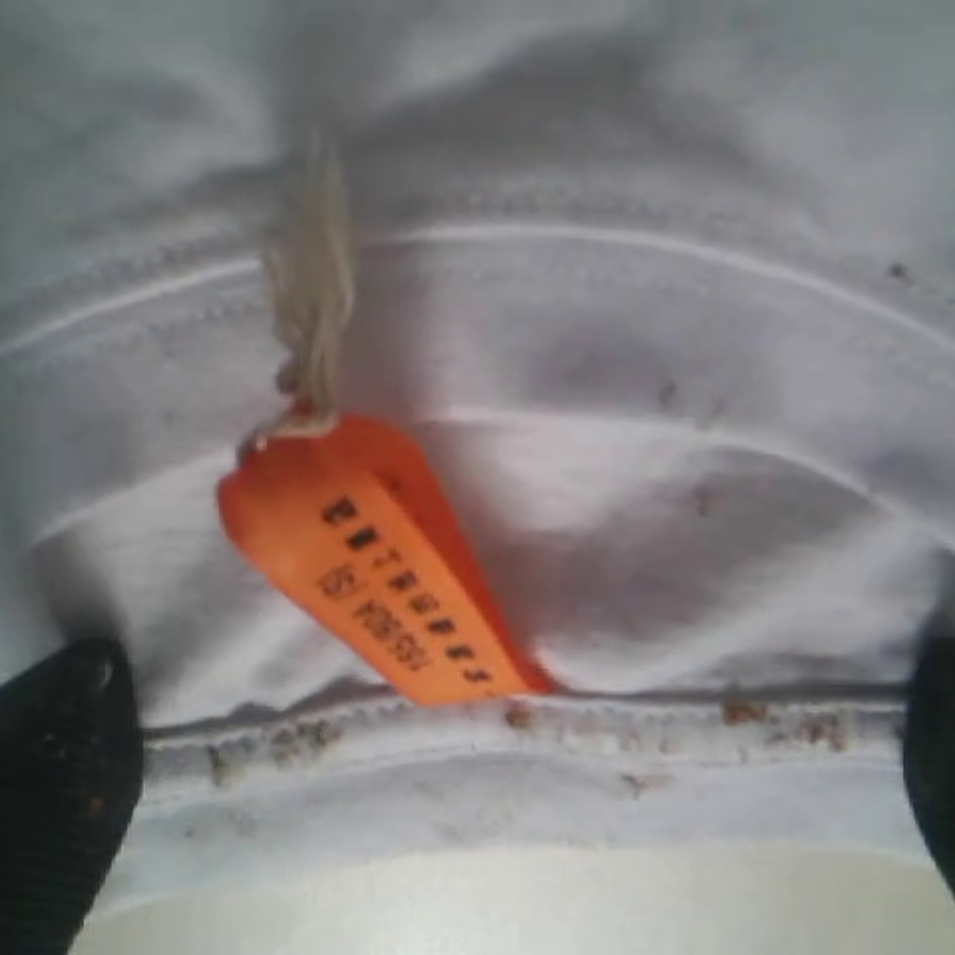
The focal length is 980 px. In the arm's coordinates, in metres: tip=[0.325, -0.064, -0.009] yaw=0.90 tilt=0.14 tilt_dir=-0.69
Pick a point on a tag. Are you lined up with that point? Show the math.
Tag: pixel (384, 568)
Going straight down, the gripper lands at: (531, 714)
Gap right in the picture: about -0.015 m
Gap up in the picture: about 0.032 m
Picture right, in the arm's axes = (cos(yaw), sin(yaw)) = (cos(0.90), sin(0.90)) = (0.622, 0.783)
Picture up, in the arm's axes = (-sin(yaw), cos(yaw)) = (-0.783, 0.622)
Move = gap right * picture right + gap up * picture up = -0.015 * (0.622, 0.783) + 0.032 * (-0.783, 0.622) = (-0.034, 0.008) m
New position = tip + move = (0.325, -0.064) + (-0.034, 0.008) = (0.291, -0.056) m
Length of the move = sqrt((-0.034)^2 + 0.008^2) = 0.035 m
Lined up (within 0.02 m)? 0.035 >= 0.02, so no
